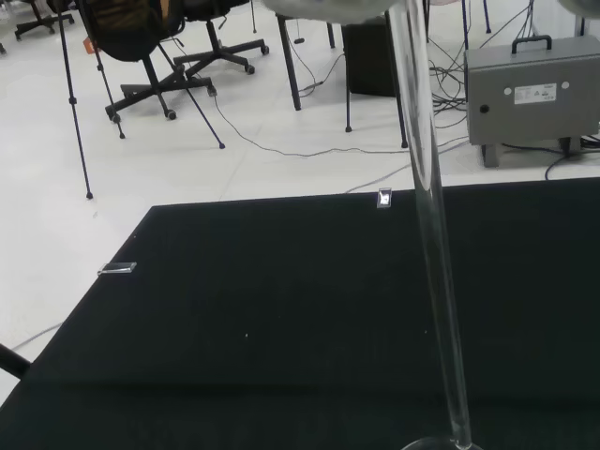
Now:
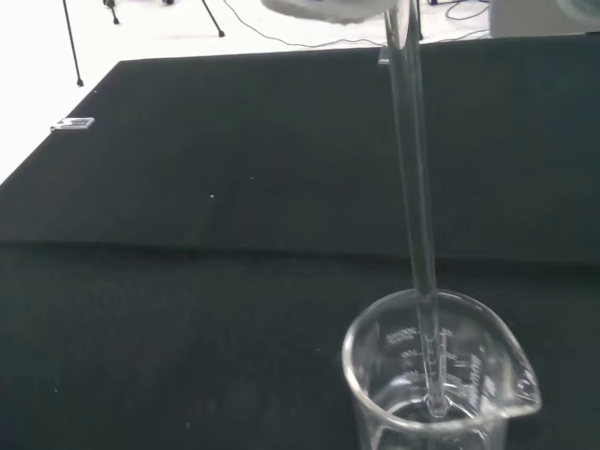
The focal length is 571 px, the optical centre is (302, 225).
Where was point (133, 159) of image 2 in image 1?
[175, 302]
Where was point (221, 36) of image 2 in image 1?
[222, 147]
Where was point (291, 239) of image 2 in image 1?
[318, 376]
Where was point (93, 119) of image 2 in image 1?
[135, 263]
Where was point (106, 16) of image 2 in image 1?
[112, 130]
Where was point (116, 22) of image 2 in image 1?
[122, 137]
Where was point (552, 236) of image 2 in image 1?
[534, 370]
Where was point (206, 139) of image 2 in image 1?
[236, 281]
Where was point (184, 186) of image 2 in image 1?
[221, 326]
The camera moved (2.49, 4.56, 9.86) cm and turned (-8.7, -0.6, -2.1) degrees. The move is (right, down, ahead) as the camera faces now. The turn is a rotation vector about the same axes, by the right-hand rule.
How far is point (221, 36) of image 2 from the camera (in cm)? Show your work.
In image 1: (222, 147)
Lens distortion: small
Without the rotation = (222, 147) rotated by (8.7, 0.6, 2.1) degrees = (230, 53)
Parallax in y = 53 - 36 = 17 px
Pixels from centre = 53 - 225 = -172 px
Depth = (focal length · move down - pixels from centre · move ahead) / parallax = (571 · 4.56 - (-172) · 9.86) / 17 = (2603.76 - (-1695.92)) / 17 = 4299.68 / 17 = 252.9 cm
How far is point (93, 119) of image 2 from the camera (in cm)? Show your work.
In image 1: (135, 263)
Lens distortion: small
Without the rotation = (135, 263) rotated by (8.7, 0.6, 2.1) degrees = (141, 170)
Parallax in y = 170 - 119 = 51 px
Pixels from centre = 170 - 225 = -55 px
Depth = (focal length · move down - pixels from centre · move ahead) / parallax = (571 · 4.56 - (-55) · 9.86) / 51 = (2603.76 - (-542.3)) / 51 = 3146.06 / 51 = 61.7 cm
